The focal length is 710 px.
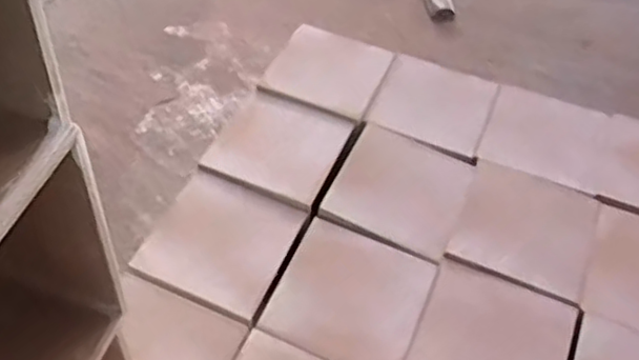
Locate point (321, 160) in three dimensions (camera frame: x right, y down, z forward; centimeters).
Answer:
(0.1, -1.8, 63.3)

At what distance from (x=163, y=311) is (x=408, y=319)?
7.29 inches

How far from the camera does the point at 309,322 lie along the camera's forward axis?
0.54 metres

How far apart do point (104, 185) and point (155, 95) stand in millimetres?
283

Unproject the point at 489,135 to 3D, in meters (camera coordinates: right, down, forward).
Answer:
(0.155, -0.041, 0.658)

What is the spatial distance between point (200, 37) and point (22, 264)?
1.38 meters

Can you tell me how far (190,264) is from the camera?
0.56 m

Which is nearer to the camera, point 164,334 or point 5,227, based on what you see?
point 5,227

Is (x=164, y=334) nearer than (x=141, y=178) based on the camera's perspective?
Yes

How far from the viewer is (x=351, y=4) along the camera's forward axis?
1644mm

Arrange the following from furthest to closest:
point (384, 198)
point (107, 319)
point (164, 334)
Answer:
point (384, 198) > point (164, 334) > point (107, 319)

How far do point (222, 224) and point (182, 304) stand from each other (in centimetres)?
7.7

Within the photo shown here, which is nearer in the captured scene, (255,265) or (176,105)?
(255,265)

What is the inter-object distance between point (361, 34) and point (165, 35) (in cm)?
45.0

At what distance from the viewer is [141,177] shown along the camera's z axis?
1.32m

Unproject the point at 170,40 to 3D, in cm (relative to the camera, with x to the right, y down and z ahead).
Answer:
(-33.9, -31.7, 158.4)

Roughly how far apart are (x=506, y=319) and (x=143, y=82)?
1.12 meters

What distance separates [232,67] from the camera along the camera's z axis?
5.029 ft

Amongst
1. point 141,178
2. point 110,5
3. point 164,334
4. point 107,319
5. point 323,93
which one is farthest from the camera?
point 110,5

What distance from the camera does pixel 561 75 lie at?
64.72 inches

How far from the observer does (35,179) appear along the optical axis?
187 millimetres

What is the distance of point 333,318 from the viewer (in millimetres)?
544

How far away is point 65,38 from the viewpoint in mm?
1524
